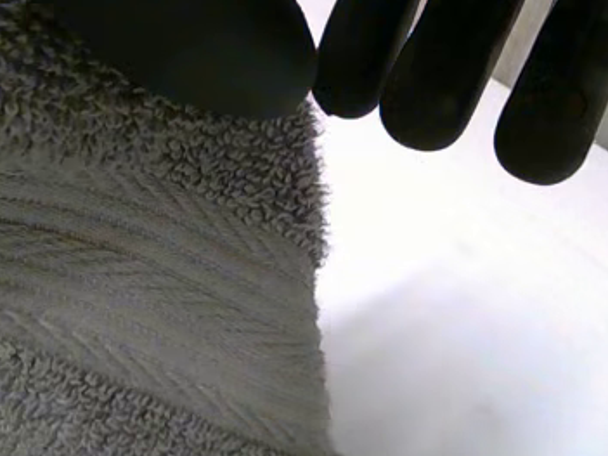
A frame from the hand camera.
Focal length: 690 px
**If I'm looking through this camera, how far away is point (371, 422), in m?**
0.278 m from the camera.

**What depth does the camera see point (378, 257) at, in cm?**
Estimated at 36.6 cm.

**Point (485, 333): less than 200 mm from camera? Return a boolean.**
False

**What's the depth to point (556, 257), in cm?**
It's 41.2 cm away.

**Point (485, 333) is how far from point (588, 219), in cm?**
Looks like 17.3 cm.

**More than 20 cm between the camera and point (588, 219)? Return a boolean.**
True

